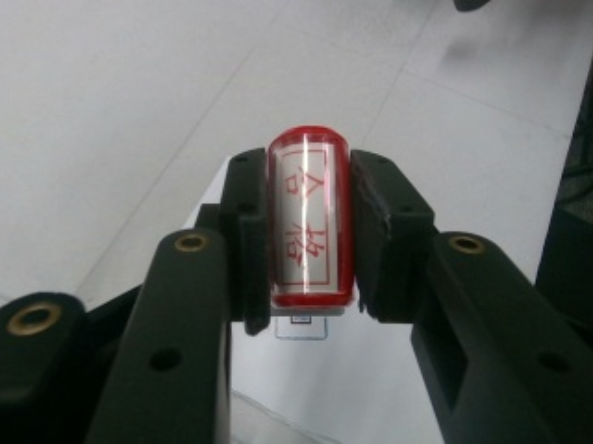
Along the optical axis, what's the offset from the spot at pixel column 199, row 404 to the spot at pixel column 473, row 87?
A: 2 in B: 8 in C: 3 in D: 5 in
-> B: 8 in
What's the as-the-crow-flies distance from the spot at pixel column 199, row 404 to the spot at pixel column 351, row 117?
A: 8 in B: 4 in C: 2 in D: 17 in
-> A: 8 in
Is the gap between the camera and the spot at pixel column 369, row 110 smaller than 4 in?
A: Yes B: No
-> B: No
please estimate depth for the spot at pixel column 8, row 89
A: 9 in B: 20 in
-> A: 9 in
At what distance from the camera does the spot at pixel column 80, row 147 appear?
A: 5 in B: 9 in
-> B: 9 in
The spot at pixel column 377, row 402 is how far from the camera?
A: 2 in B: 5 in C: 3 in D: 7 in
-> D: 7 in
